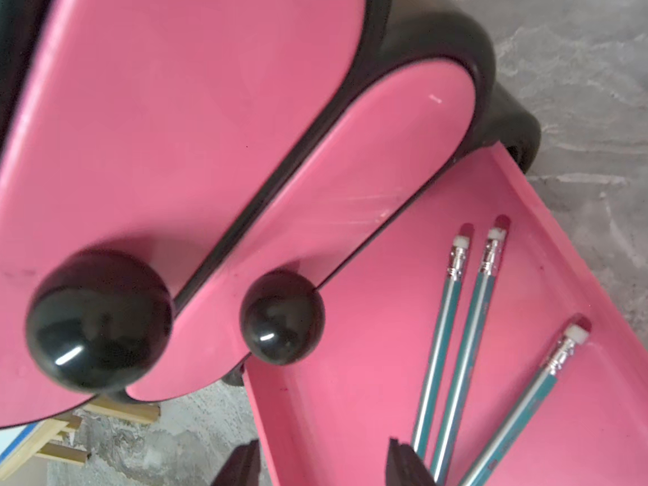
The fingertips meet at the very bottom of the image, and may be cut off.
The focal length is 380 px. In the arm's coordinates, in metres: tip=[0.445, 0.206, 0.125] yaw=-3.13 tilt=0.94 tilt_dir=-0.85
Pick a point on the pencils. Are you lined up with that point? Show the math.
Pencils: at (467, 354)
Where the gripper would land, going straight down: (480, 407)
Offset right in the image ≈ -0.002 m
Offset up in the image ≈ 0.021 m
Image right, in the arm's axes = (cos(yaw), sin(yaw)) = (cos(-3.13), sin(-3.13)) = (-1.000, -0.012)
Image up, in the arm's axes = (-sin(yaw), cos(yaw)) = (0.012, -1.000)
Move = offset right * image right + offset up * image up = -0.002 * (-1.000, -0.012) + 0.021 * (0.012, -1.000) = (0.002, -0.021) m
Target = tip + move = (0.445, 0.206) + (0.002, -0.021) = (0.447, 0.185) m
Length of the move = sqrt(0.002^2 + (-0.021)^2) = 0.021 m
Lined up (within 0.02 m)? 0.021 >= 0.02, so no
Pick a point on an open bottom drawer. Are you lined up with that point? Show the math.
Open bottom drawer: at (594, 470)
Where the gripper would land, going straight down: (480, 407)
Offset right in the image ≈ 0.041 m
Offset up in the image ≈ -0.016 m
Image right, in the arm's axes = (cos(yaw), sin(yaw)) = (cos(-3.13), sin(-3.13)) = (-1.000, -0.012)
Image up, in the arm's axes = (-sin(yaw), cos(yaw)) = (0.012, -1.000)
Move = offset right * image right + offset up * image up = 0.041 * (-1.000, -0.012) + (-0.016) * (0.012, -1.000) = (-0.041, 0.016) m
Target = tip + move = (0.445, 0.206) + (-0.041, 0.016) = (0.404, 0.222) m
Length of the move = sqrt((-0.041)^2 + 0.016^2) = 0.044 m
Lined up (within 0.02 m)? 0.044 >= 0.02, so no
